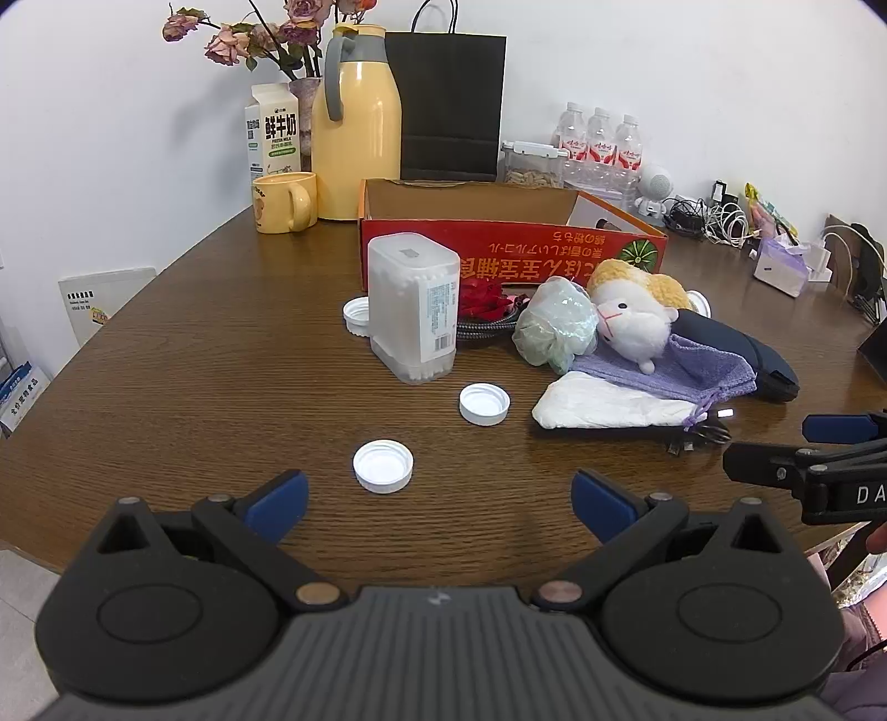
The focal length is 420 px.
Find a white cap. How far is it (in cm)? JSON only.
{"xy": [383, 464], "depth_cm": 20.4}
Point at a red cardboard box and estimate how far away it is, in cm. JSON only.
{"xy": [509, 234], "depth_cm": 36.3}
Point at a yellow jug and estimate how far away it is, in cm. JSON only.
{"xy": [355, 113], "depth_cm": 49.2}
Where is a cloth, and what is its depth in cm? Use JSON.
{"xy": [691, 371], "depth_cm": 25.9}
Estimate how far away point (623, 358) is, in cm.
29.1
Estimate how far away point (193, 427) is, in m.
0.225
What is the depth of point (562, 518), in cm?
19.0
